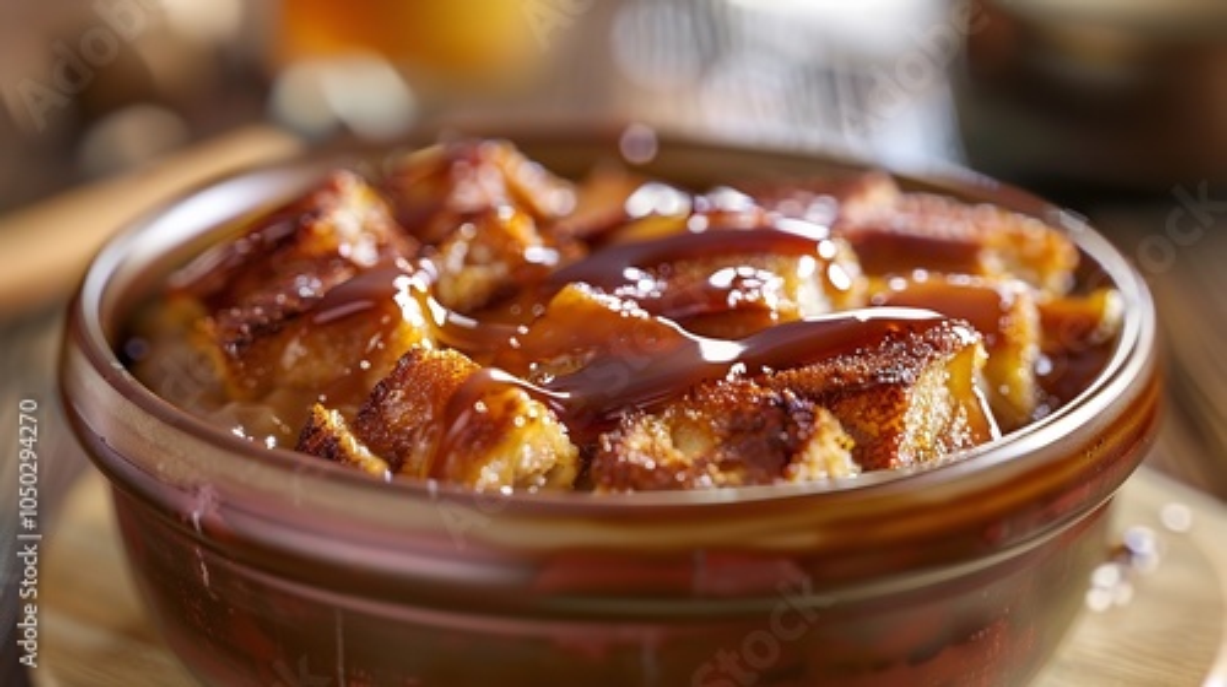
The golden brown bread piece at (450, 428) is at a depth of 0.320 meters.
